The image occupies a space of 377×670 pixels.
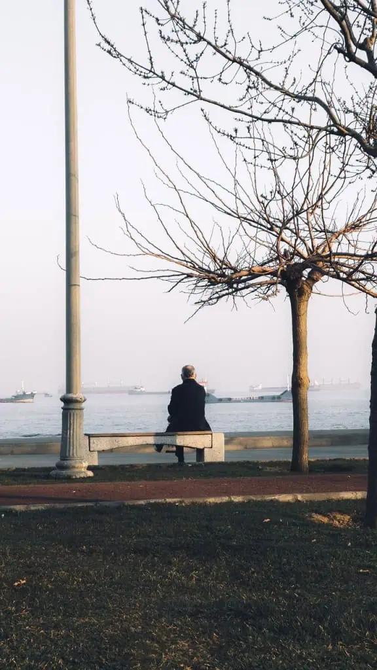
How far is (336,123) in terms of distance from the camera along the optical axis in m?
7.93

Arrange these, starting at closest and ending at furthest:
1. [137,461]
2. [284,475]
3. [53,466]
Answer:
[284,475] → [53,466] → [137,461]

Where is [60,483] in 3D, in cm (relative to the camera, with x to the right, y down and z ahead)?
(-166, 193, 1067)

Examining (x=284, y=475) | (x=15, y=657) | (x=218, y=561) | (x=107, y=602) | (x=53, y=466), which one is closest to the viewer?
(x=15, y=657)

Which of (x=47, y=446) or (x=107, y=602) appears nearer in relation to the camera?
(x=107, y=602)

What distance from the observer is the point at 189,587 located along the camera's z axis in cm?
543

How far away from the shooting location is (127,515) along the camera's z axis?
778cm

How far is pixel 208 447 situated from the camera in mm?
14320

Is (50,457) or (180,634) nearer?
(180,634)

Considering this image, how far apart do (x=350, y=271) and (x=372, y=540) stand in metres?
5.08

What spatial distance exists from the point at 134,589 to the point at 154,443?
8411 millimetres

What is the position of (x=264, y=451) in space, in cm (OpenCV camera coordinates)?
(179, 276, 1944)

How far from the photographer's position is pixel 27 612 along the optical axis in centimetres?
483

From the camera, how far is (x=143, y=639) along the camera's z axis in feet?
14.4

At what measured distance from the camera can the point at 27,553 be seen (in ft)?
20.8

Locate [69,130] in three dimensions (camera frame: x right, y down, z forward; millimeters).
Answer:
(-1761, -3032, 12180)

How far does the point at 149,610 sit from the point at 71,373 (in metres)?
7.07

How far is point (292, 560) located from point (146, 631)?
1805 mm

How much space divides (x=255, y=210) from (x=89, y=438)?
15.3ft

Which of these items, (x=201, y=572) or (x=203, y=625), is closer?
(x=203, y=625)

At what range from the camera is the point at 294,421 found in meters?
12.8

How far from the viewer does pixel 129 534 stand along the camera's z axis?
6945 millimetres

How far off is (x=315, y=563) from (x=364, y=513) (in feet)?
6.86
